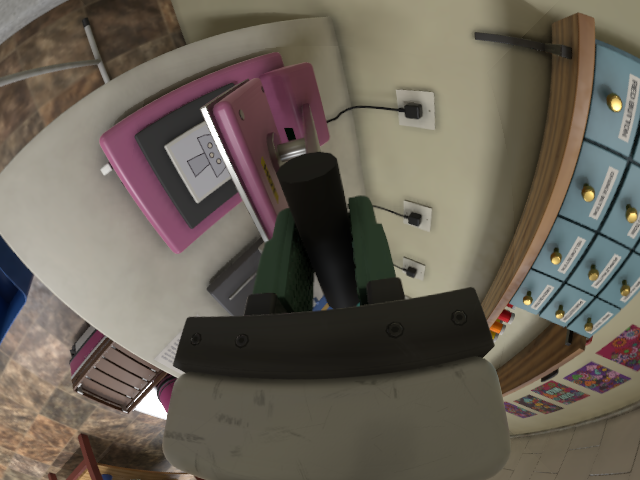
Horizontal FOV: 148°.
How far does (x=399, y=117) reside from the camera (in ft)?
1.581

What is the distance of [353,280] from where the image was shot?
0.423ft

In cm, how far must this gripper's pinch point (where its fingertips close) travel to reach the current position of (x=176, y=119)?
25.0

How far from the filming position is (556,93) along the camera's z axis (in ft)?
0.627

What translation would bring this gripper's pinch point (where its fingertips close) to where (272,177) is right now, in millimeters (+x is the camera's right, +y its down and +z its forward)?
(-45, -46, 67)

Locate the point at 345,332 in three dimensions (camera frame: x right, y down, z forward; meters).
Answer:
(0.007, 0.024, 0.062)

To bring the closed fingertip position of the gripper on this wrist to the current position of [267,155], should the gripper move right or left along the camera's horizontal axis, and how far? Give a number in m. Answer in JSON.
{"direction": "left", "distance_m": 0.049}

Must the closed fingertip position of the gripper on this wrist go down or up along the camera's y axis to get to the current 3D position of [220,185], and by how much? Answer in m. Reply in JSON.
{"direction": "up", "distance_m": 0.069}

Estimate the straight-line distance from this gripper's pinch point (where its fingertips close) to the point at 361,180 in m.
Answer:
0.593

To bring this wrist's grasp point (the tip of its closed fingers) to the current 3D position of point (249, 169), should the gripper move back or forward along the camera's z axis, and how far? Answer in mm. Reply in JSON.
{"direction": "forward", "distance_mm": 24}

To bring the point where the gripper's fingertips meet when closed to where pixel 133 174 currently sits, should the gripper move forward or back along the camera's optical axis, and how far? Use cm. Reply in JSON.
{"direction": "forward", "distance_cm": 9.7}

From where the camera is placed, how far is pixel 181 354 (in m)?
0.065

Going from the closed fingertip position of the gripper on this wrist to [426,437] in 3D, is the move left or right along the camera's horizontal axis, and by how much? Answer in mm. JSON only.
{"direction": "right", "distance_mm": 17}

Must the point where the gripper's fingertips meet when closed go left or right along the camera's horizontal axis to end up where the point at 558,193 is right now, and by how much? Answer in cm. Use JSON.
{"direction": "right", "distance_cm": 28.7}

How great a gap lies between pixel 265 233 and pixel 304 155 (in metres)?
0.104

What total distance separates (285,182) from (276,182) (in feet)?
0.424

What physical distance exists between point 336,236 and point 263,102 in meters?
0.192

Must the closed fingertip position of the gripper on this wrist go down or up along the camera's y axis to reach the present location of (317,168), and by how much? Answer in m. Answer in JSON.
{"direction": "up", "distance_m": 0.021}

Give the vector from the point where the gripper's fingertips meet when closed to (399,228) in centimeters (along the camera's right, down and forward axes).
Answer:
(24.1, -3.0, 60.8)

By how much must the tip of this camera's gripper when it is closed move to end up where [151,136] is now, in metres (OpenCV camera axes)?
(-0.200, -0.114, 0.091)
